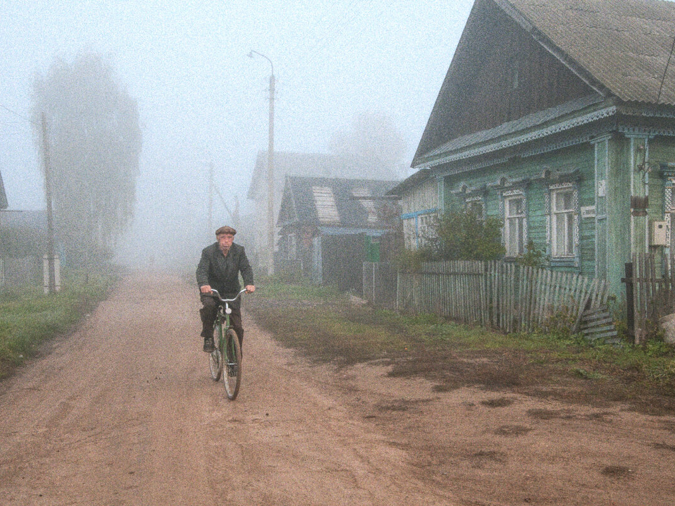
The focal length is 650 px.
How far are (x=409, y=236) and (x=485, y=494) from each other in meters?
11.1

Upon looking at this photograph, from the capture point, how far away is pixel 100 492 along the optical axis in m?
4.15

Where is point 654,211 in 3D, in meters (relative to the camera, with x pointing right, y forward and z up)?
(5.62, 11.61, 0.73)

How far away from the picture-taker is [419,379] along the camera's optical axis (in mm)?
7887

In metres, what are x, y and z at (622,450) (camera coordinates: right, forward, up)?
(2.06, 4.73, -1.43)

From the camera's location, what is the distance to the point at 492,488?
13.3 ft

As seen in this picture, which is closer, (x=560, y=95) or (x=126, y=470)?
(x=126, y=470)

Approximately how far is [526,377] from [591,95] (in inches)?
257

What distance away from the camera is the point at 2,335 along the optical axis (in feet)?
35.8

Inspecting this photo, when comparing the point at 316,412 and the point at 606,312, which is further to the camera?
the point at 606,312

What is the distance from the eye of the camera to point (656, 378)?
717cm

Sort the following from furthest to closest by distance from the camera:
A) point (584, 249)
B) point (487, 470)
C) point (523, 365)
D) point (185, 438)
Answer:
point (584, 249)
point (523, 365)
point (185, 438)
point (487, 470)

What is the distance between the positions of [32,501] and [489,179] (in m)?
13.2

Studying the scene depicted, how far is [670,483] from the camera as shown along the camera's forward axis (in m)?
4.04

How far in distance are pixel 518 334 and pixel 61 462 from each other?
809 cm

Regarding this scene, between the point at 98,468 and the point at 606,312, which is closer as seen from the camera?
the point at 98,468

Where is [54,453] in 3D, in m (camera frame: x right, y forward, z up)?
(-2.23, 5.08, -1.58)

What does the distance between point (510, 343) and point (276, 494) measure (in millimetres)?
7110

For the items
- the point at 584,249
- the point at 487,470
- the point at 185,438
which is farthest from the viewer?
the point at 584,249

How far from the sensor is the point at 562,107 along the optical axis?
492 inches

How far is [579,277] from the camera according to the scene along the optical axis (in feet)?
32.9

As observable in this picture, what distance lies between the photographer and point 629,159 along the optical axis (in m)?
11.3

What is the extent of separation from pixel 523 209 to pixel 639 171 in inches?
131
